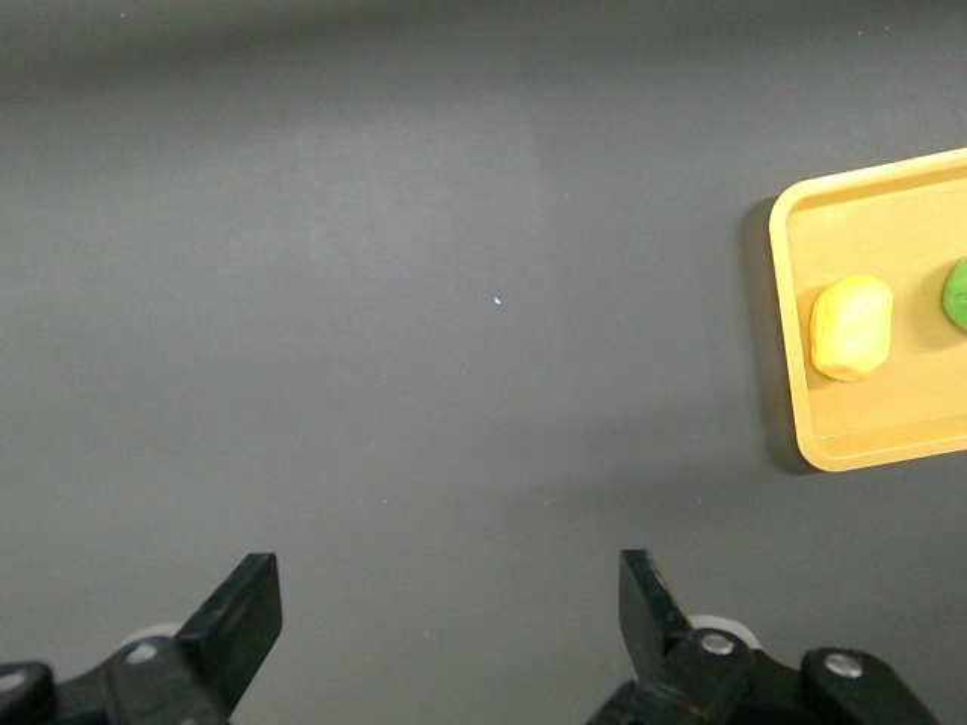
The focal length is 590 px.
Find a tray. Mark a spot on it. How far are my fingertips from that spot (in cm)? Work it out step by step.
Where the fingertips would meet: pixel (451, 590), depth ~ 16.4 cm
Tray: pixel (887, 222), depth ~ 52.6 cm
Ahead = object depth - fingertip depth = 52.6 - 16.4 = 36.2 cm
Right of the fingertips ~ 37.3 cm
Down from the fingertips ~ -19.5 cm
Straight-line distance = sqrt(ahead**2 + right**2 + down**2) = sqrt(36.2**2 + 37.3**2 + (-19.5)**2) = 55.5 cm
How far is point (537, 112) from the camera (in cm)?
52.7
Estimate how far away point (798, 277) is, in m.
0.535
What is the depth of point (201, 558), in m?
0.597
